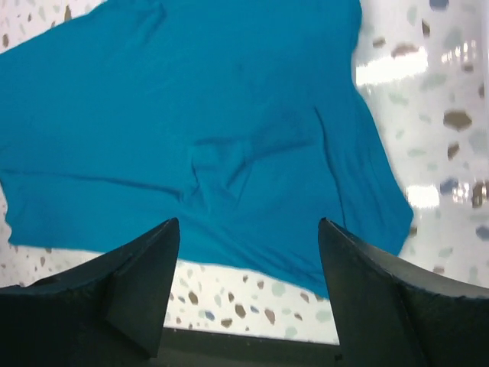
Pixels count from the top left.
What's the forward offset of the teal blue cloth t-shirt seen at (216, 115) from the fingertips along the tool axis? 0.192 metres
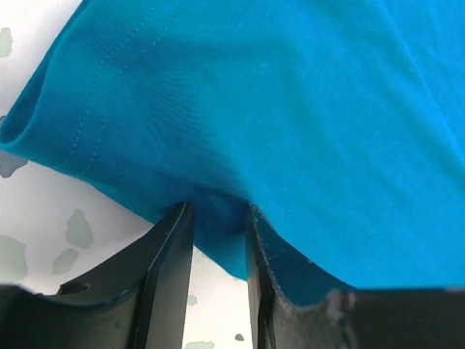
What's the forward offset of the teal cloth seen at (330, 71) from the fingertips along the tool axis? 0.054 metres
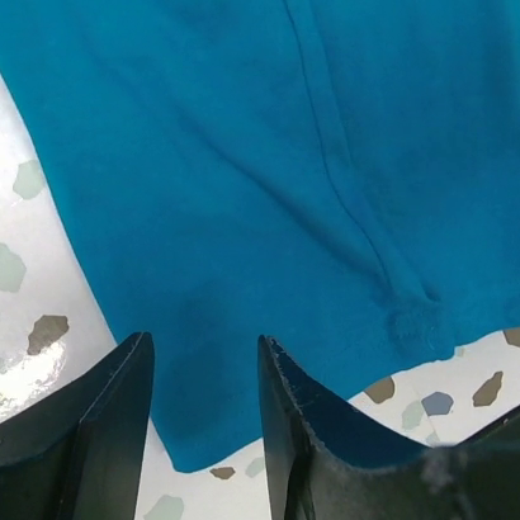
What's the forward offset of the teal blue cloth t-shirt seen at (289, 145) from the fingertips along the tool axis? 0.075 metres
